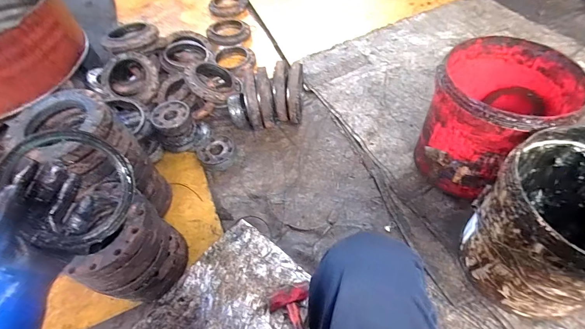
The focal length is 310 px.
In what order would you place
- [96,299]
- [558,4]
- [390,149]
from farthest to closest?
1. [558,4]
2. [390,149]
3. [96,299]

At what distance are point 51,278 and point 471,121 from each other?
0.785 m

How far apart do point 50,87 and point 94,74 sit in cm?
18.6

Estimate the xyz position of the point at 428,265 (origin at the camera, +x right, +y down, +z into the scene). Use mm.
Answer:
(340, 253, 782)

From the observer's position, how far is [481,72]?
874 millimetres

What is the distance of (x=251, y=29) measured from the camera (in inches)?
55.28

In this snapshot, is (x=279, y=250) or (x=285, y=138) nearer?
(x=279, y=250)

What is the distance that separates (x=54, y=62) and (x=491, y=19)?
5.548ft

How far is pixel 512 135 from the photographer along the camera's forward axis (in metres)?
0.661

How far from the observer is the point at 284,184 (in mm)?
955

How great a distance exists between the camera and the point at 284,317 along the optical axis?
75.0 cm

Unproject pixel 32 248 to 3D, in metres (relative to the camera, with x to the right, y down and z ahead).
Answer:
(-0.304, 0.098, 0.365)

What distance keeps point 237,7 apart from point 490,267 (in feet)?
4.815

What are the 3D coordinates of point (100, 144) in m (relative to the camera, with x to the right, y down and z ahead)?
(-0.275, -0.029, 0.446)

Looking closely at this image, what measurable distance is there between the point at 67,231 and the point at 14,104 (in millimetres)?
849

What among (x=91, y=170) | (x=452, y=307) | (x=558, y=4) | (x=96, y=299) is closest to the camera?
(x=91, y=170)

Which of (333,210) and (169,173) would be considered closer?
(333,210)

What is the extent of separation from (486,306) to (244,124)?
83.1cm

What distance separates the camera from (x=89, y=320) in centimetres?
78.7

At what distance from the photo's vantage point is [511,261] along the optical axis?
23.80 inches

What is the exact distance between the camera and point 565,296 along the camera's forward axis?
55.8 centimetres

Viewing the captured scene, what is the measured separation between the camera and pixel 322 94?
45.65 inches
